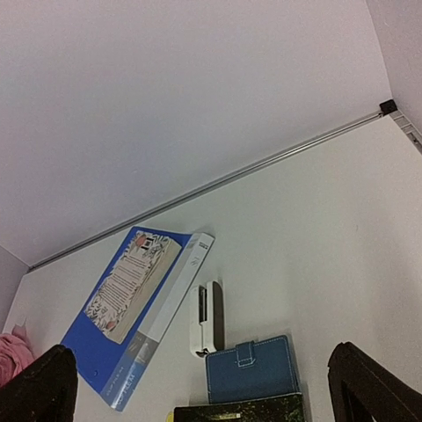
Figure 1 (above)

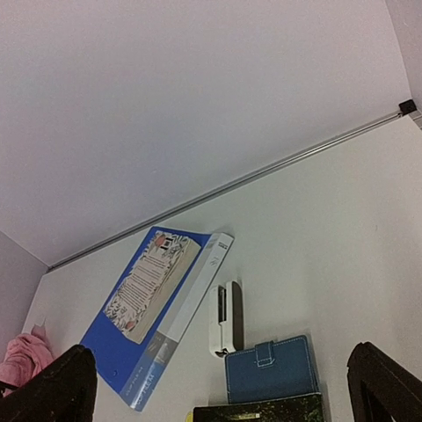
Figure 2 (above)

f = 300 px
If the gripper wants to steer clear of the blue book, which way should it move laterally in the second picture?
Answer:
Right
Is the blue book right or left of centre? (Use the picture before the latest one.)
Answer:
Left
